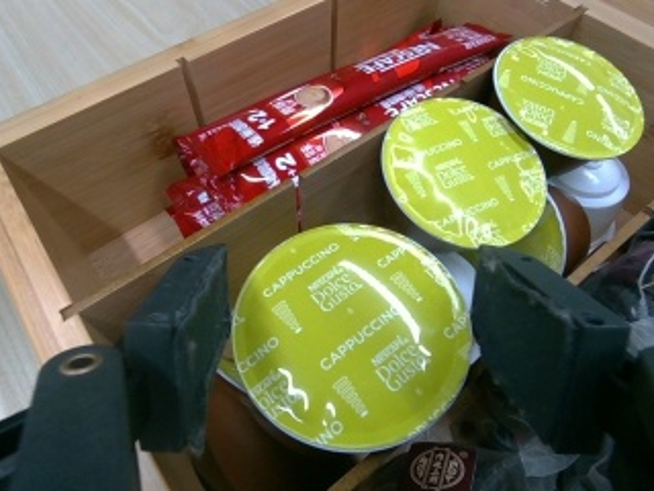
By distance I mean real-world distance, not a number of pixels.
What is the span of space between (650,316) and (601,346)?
0.09 m

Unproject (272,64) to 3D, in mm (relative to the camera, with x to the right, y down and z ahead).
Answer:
(-22, -75, 182)

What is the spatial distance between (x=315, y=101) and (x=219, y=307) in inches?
4.21

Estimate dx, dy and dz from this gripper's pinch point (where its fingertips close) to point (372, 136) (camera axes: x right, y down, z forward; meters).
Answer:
(0.009, -0.040, 0.025)

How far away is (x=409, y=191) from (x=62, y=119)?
4.49 inches

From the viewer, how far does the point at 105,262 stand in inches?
7.43

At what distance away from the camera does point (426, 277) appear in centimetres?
9.1

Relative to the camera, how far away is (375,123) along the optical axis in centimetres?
17.4

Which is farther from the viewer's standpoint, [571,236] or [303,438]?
[571,236]

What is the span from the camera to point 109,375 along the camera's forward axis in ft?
0.19

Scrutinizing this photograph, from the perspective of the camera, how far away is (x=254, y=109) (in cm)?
17.2

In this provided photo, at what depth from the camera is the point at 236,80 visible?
177 mm

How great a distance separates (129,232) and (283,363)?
136 millimetres

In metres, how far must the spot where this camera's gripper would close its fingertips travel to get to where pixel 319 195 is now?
0.04

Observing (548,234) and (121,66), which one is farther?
(121,66)

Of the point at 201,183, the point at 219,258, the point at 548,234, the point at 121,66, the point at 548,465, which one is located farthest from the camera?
the point at 121,66

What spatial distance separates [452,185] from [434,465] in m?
0.08

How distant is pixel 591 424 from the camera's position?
69mm

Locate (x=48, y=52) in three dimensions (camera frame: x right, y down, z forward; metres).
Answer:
(-0.180, -0.125, 0.278)

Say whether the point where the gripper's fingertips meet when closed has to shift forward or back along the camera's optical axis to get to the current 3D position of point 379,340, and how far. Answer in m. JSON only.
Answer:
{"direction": "back", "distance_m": 0.028}

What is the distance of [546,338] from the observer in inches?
2.80

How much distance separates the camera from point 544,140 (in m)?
0.14

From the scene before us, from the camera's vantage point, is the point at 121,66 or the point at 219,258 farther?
the point at 121,66

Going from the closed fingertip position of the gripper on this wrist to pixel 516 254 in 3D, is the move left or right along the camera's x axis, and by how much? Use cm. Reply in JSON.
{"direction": "right", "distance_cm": 3.2}

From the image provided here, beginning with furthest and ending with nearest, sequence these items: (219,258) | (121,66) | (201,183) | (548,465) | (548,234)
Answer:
(121,66) → (201,183) → (548,234) → (548,465) → (219,258)

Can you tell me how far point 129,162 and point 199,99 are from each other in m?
0.04

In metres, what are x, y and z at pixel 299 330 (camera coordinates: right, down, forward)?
(-0.006, 0.017, 0.091)
